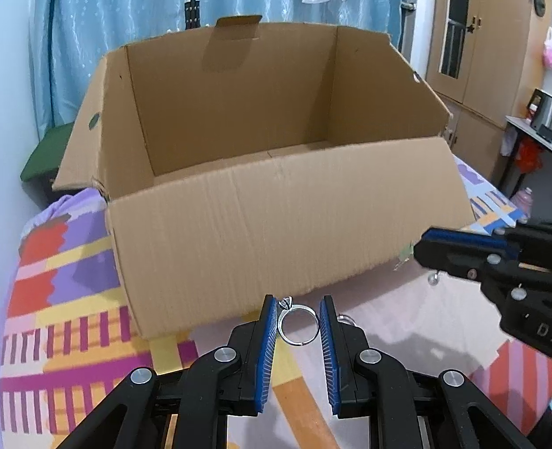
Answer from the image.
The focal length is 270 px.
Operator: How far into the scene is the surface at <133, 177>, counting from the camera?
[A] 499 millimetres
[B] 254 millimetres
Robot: B
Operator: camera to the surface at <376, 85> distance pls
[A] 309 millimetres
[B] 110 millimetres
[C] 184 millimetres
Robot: A
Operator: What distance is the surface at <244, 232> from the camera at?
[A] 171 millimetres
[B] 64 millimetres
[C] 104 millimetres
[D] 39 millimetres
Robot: A
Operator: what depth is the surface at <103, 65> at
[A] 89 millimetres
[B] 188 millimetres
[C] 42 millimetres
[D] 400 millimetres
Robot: B
